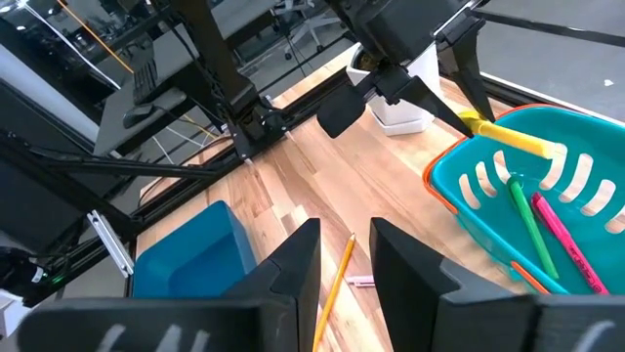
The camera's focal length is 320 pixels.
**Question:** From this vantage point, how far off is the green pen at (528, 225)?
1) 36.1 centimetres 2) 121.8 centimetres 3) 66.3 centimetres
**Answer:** 1)

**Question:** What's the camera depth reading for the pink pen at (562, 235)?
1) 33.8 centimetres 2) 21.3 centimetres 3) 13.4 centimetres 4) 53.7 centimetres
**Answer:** 1)

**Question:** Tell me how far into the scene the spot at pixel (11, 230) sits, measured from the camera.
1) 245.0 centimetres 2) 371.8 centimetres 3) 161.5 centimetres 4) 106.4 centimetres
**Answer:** 1)

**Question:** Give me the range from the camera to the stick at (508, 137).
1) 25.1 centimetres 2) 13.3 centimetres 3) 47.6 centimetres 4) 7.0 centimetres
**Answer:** 1)

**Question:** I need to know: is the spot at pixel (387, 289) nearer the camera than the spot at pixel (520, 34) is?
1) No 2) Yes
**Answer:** 2)

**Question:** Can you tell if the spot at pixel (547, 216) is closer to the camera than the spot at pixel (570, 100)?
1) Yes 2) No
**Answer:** 1)

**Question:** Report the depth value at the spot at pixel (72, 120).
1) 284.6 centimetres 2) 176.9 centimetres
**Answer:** 1)

